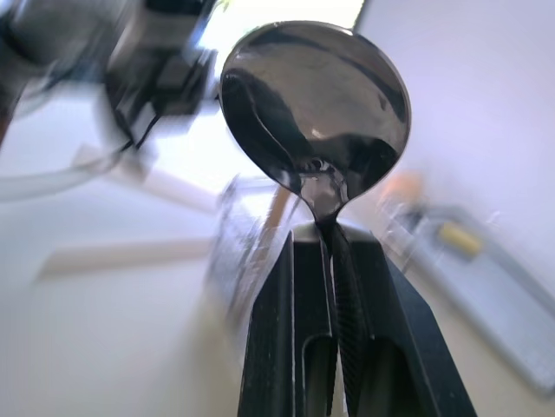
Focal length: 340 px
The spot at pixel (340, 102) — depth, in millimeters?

Depth: 94 millimeters.

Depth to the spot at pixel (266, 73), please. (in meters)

It's 0.094 meters away.

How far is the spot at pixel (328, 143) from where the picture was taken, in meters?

It's roughly 0.096 meters from the lens.

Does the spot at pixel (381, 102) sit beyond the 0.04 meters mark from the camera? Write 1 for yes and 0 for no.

1

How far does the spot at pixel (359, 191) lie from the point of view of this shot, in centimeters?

Depth: 9.6 centimeters.

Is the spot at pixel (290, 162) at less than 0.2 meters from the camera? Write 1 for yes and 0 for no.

1

